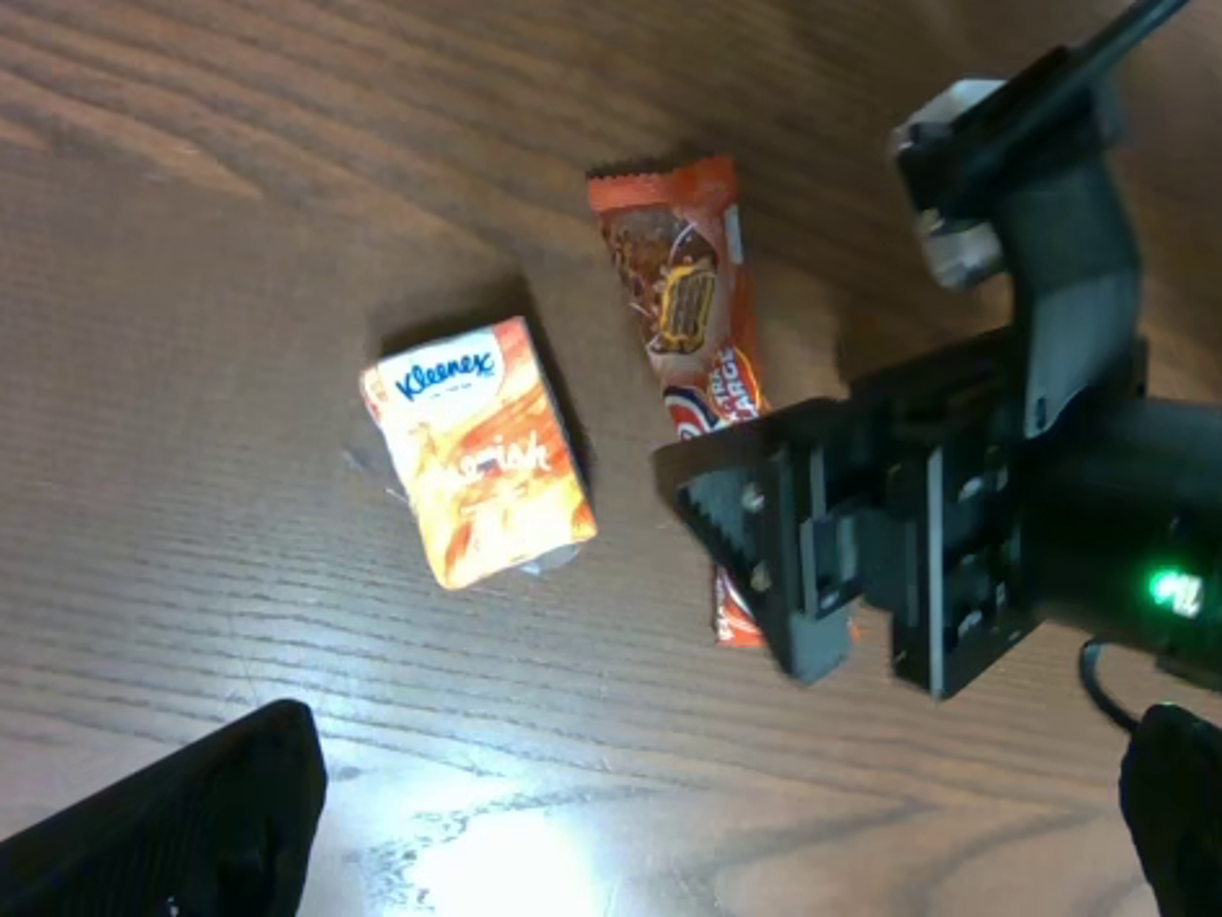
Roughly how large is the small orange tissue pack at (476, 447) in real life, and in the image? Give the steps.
Actual size ≈ 7.3 cm
Opposite edges: (438, 341), (519, 565)
Size in pixels = √((519 − 438)² + (565 − 341)²) = 238 px
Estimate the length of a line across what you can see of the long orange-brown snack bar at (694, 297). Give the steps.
Actual size ≈ 4.1 cm
Opposite edges: (632, 309), (750, 288)
Size in pixels = √((750 − 632)² + (309 − 288)²) = 120 px
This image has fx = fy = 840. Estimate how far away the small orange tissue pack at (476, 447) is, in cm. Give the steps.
Distance from the camera = focal length × actual size / size in pixels = 840 × 7.3 / 238 = 25.8 cm
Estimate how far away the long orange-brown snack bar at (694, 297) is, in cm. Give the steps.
Distance from the camera = focal length × actual size / size in pixels = 840 × 4.1 / 120 = 28.7 cm
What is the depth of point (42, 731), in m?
0.26
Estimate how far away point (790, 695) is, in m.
0.33
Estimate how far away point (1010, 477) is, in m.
0.18
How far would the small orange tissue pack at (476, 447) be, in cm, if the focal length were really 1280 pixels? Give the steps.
Distance from the camera = focal length × actual size / size in pixels = 1280 × 7.3 / 238 = 39.3 cm
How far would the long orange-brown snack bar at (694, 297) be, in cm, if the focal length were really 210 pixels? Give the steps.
Distance from the camera = focal length × actual size / size in pixels = 210 × 4.1 / 120 = 7.2 cm
